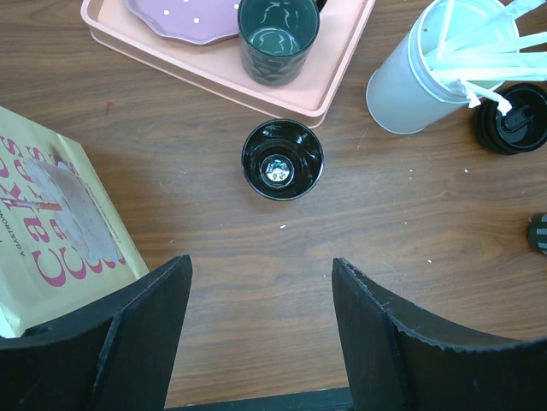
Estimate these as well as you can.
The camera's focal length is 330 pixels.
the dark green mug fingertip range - 38 cm
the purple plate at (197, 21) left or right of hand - Left
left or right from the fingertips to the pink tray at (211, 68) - Left
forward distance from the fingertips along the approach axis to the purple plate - 39 cm
